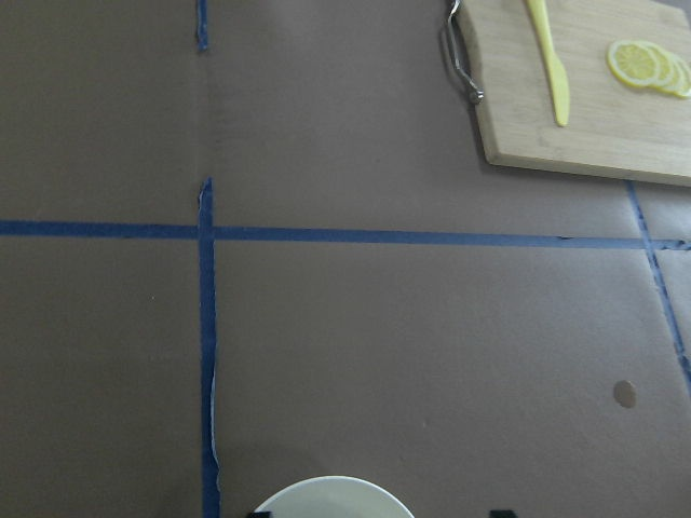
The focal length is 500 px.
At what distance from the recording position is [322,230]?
0.365 metres

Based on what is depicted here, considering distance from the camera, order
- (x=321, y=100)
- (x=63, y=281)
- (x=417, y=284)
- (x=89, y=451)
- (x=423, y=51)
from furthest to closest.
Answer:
(x=423, y=51)
(x=321, y=100)
(x=417, y=284)
(x=63, y=281)
(x=89, y=451)

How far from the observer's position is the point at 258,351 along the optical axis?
0.322 meters

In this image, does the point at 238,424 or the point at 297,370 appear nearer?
the point at 238,424

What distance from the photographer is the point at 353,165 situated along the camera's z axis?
39.2cm

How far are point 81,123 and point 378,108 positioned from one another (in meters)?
0.223

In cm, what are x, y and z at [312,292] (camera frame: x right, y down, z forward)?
(-2.3, 2.1, 34.8)

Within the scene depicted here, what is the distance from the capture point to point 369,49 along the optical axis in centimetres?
43.7

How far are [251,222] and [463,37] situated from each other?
28.6cm

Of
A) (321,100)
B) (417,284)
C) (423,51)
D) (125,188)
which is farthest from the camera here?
(423,51)

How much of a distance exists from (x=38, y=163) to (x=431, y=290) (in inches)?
10.97

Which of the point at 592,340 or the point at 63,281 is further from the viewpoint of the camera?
the point at 592,340

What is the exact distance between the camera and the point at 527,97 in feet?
1.512

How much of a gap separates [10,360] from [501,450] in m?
0.316

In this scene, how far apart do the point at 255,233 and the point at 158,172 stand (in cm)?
7.6

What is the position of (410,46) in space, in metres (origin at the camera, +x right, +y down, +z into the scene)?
(0.059, -0.194, 0.454)

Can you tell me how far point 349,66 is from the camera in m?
0.423

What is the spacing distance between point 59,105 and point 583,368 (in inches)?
16.94

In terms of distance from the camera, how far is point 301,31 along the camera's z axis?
1.371 ft

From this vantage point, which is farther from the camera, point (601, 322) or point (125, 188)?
point (601, 322)

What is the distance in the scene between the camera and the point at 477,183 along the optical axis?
428mm

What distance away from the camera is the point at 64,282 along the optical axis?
29.8 cm

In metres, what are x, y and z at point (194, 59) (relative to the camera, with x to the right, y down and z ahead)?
(-0.113, -0.151, 0.376)
